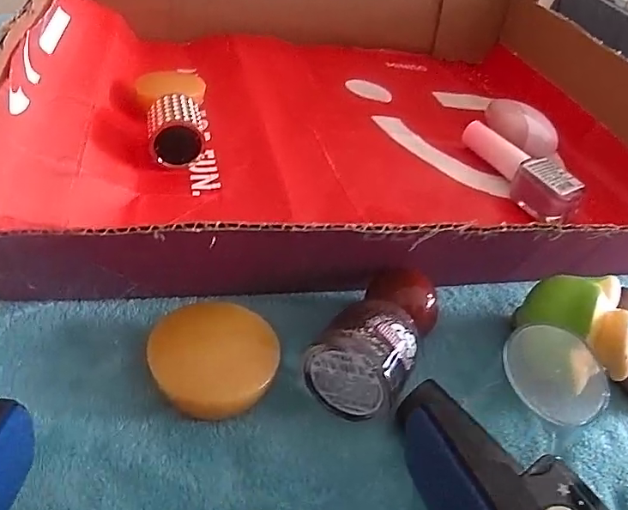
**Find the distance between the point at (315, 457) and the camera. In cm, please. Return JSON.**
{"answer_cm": 14.3}

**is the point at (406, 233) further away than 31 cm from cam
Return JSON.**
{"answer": false}

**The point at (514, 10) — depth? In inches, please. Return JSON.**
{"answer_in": 15.6}

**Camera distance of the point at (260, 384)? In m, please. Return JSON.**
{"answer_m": 0.140}

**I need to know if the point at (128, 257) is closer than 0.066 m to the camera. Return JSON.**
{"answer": false}

